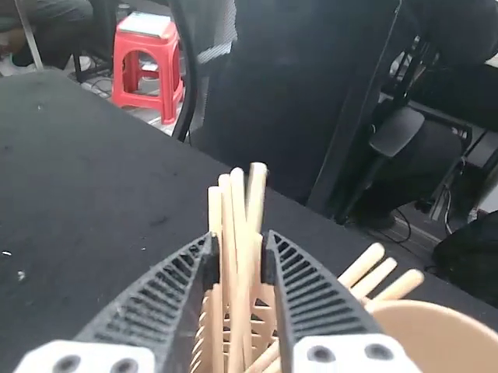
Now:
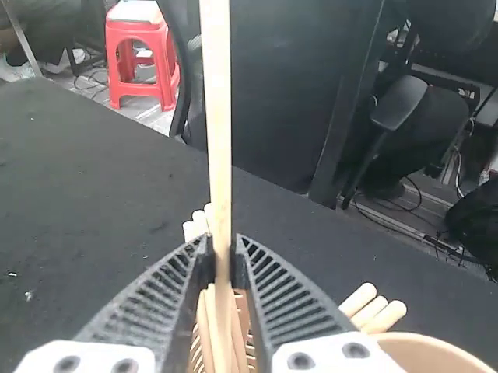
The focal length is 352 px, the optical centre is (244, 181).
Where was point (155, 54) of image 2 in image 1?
[160, 68]
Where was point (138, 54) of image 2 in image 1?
[143, 67]
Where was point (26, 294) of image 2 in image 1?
[19, 274]
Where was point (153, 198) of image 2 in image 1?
[155, 194]
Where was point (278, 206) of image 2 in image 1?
[278, 212]
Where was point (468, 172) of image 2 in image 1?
[458, 209]
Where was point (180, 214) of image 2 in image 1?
[181, 210]
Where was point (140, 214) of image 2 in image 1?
[141, 207]
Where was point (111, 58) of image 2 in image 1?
[117, 68]
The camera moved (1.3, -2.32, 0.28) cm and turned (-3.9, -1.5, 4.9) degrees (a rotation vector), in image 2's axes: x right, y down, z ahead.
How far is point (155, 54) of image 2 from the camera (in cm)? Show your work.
In image 1: (160, 68)
Lens distortion: small
Without the rotation = (160, 68) rotated by (3.9, 1.5, -4.9) degrees = (157, 49)
Disparity in y = 49 − 54 = -5 px, too small to triangulate
Depth ≈ 150.6 cm
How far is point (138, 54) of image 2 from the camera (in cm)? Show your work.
In image 1: (143, 67)
Lens distortion: small
Without the rotation = (143, 67) rotated by (3.9, 1.5, -4.9) degrees = (140, 50)
Disparity in y = 50 − 54 = -4 px, too small to triangulate
Depth ≈ 174.5 cm
